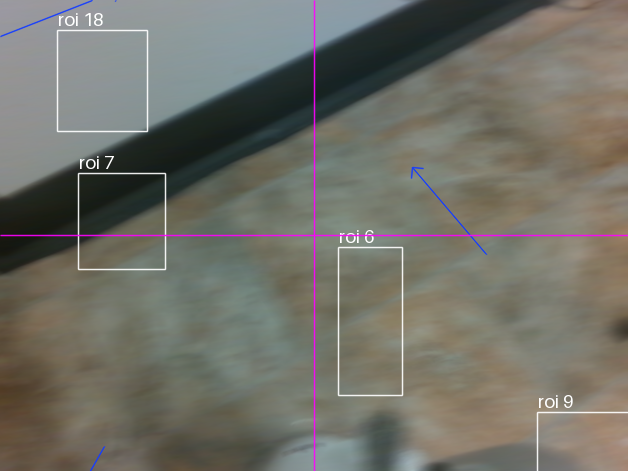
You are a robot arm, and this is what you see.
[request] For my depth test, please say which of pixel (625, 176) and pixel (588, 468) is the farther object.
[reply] Pixel (625, 176)
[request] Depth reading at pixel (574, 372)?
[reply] 74.3 cm
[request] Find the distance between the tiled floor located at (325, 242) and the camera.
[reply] 79.6 cm
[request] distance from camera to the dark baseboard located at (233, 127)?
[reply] 81.5 cm
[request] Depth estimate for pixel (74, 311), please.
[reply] 75.5 cm
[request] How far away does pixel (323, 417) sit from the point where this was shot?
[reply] 71.5 cm
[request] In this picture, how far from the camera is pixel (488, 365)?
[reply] 74.2 cm
